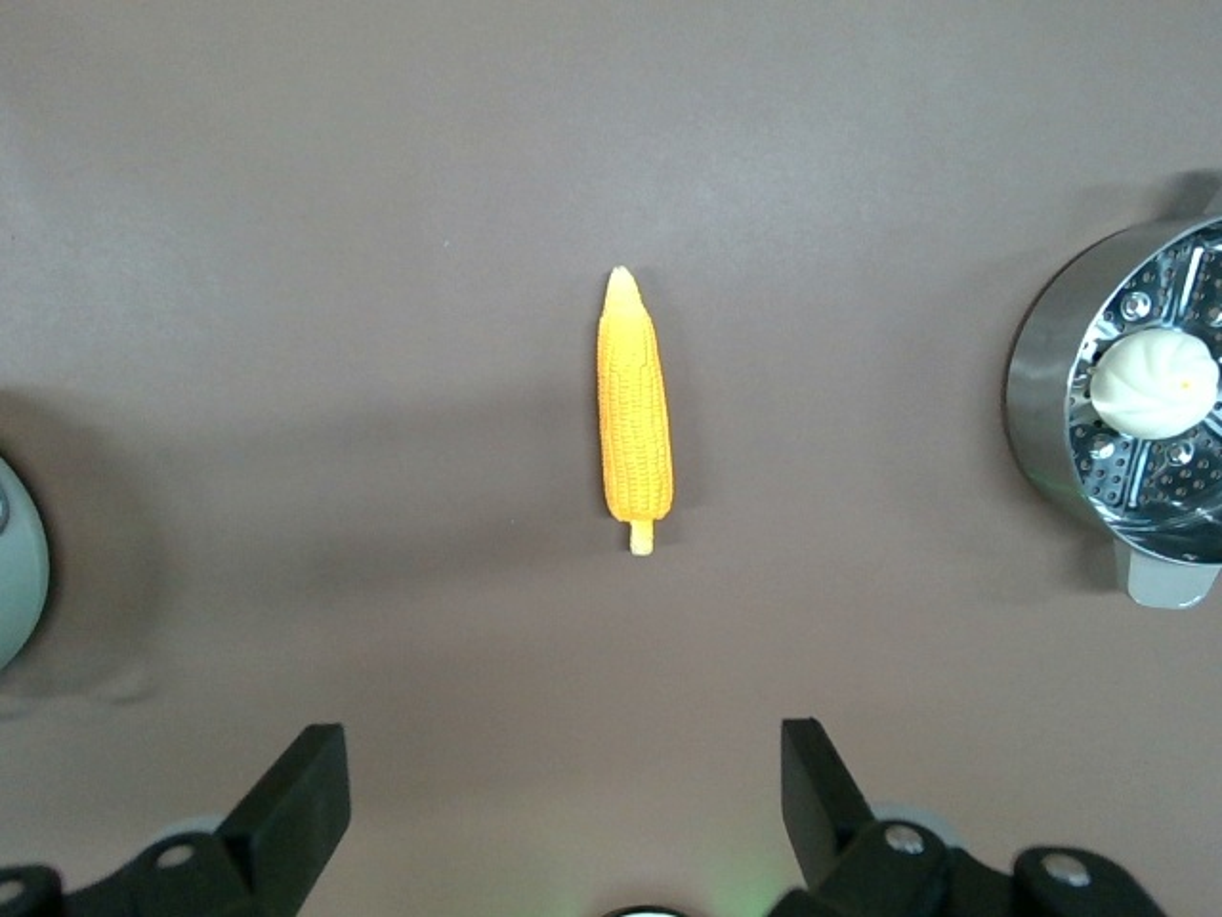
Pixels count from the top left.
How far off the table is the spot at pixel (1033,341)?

Measured up from the table, the spot at pixel (1033,341) is at 1.7 centimetres.

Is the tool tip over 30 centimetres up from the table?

Yep.

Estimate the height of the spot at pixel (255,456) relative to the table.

Relative to the table, the height of the spot at pixel (255,456) is 0.0 centimetres.

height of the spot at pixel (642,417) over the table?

The spot at pixel (642,417) is 4.2 centimetres above the table.

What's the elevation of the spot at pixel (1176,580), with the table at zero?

The spot at pixel (1176,580) is 5.7 centimetres above the table.

